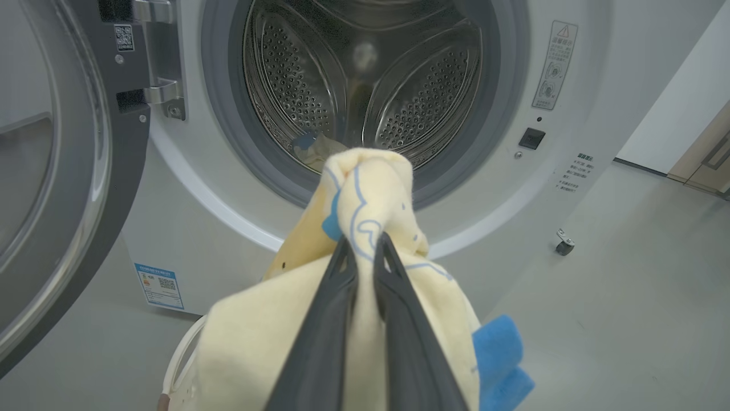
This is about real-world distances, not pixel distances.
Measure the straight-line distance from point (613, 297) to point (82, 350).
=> Approx. 1357 millimetres
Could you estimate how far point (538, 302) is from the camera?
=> Approx. 790 millimetres
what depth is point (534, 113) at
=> Approx. 301 millimetres
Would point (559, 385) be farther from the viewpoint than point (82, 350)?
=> Yes
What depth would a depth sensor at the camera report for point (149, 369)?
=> Approx. 438 millimetres
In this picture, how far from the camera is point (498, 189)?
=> Approx. 356 millimetres
